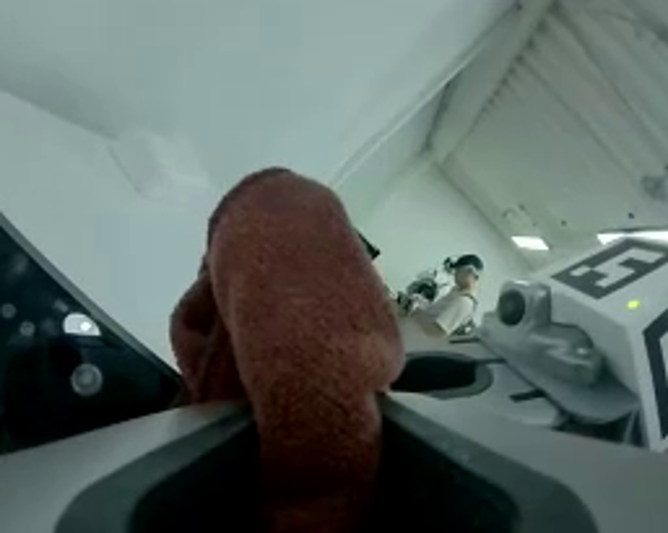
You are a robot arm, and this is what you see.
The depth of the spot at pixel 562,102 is 261 centimeters.
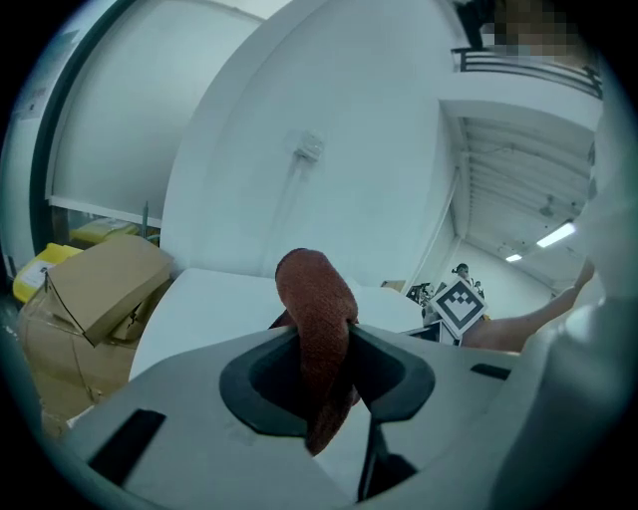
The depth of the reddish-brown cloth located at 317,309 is 9 centimeters.
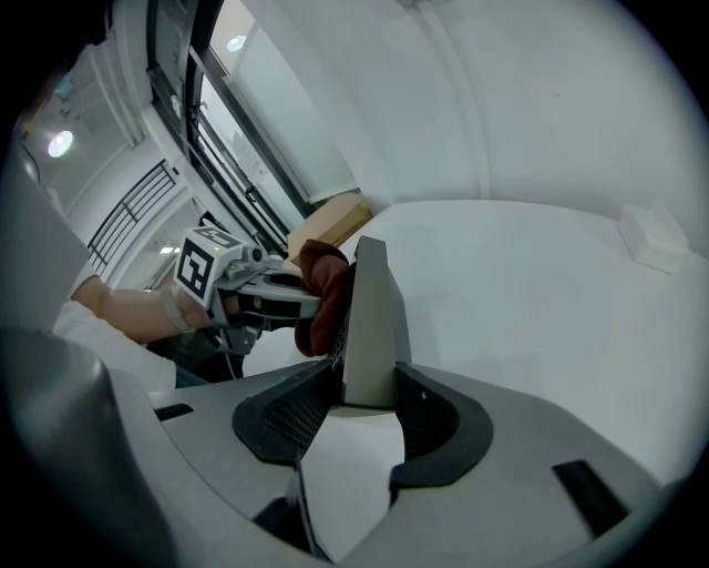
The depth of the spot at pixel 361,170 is 46 centimeters.
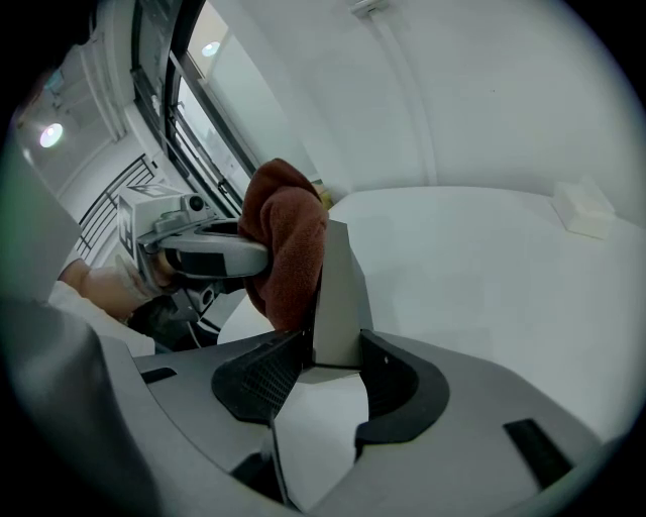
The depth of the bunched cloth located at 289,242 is 9 centimeters.
